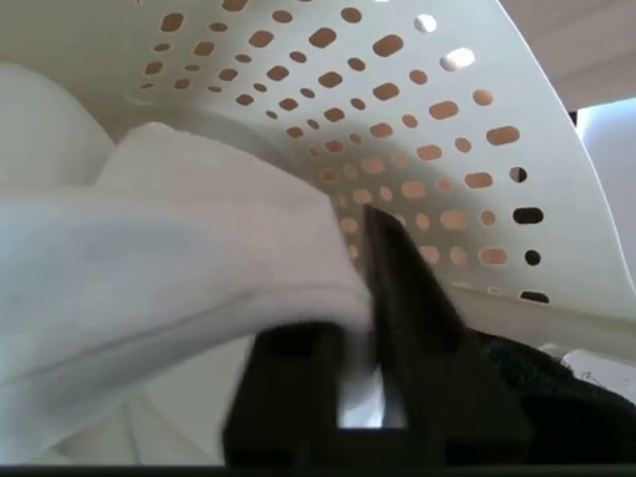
> More than 14 cm between the camera and the surface at (464,122)?
Yes.
> Estimate how far from the lens the surface at (460,153) is. I need it in centimeters. Number only.
36.4
> Which is further off, the surface at (440,73) or the surface at (557,37)?
surface at (557,37)
> please estimate depth for the surface at (270,28)
I need it in centimeters. Number only.
31.0
> How far does the surface at (396,93) lie from the point of view of this shot? I need it in centimeters. Number only.
35.1
